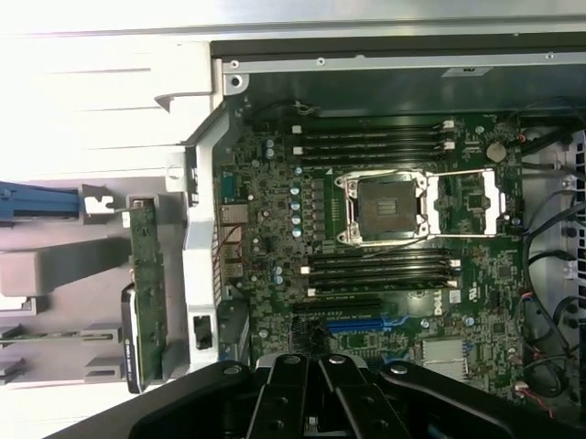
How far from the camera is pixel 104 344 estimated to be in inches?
14.58

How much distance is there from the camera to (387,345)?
0.372 metres

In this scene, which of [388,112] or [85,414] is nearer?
[388,112]

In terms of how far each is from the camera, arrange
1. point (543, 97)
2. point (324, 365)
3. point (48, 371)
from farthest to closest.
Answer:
point (48, 371), point (543, 97), point (324, 365)

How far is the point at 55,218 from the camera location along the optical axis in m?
0.308

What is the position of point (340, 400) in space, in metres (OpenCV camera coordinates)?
(0.011, 0.042, 0.085)

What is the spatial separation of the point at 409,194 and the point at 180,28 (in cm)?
29.3

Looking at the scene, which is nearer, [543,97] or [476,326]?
[543,97]

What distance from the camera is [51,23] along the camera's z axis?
371 mm

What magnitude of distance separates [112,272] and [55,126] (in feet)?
0.538

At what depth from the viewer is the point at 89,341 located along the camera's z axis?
35.0cm

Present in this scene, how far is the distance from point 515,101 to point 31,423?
0.586m

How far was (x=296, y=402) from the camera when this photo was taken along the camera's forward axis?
0.083 m

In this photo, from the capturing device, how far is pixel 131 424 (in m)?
0.076

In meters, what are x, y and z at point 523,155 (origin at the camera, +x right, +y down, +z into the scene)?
(0.245, -0.073, 0.379)

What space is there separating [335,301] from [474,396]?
0.920 feet

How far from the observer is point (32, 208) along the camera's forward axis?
0.274m
